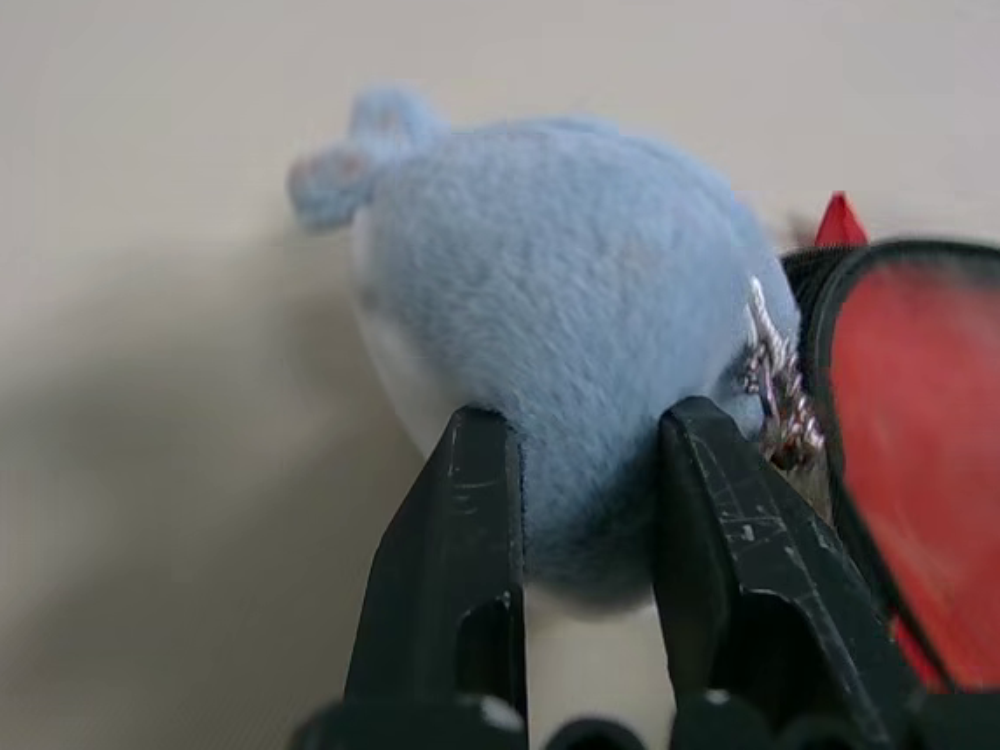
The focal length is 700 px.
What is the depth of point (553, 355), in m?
0.085
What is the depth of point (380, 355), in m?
0.100
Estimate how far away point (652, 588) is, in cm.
8.8
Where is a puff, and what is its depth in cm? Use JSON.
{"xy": [562, 333], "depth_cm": 8.6}
